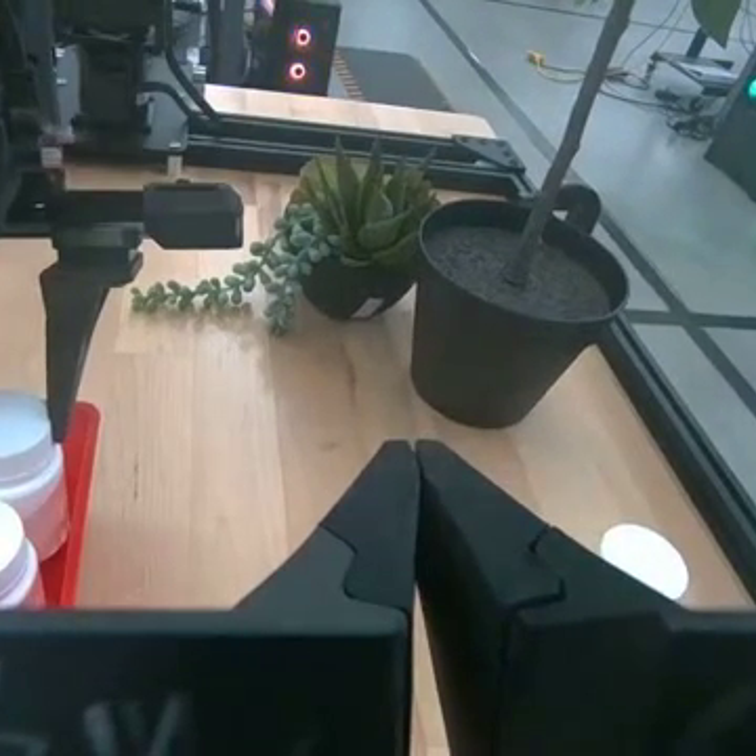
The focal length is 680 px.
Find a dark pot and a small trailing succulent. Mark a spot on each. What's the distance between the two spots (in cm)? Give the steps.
Dark pot: pixel (351, 292), depth ≈ 44.0 cm
Small trailing succulent: pixel (351, 219), depth ≈ 41.1 cm
Gap in the image plane ≈ 4.1 cm
Depth gap = 44.0 - 41.1 = 2.9 cm
Straight-line distance = √(gap in the image plane² + depth gap²) = √(4.1² + 2.9²) = 5.0 cm
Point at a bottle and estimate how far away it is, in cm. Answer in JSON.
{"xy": [5, 450], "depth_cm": 25.0}
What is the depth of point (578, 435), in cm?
42.6
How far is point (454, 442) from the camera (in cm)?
40.3
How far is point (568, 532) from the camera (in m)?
0.368
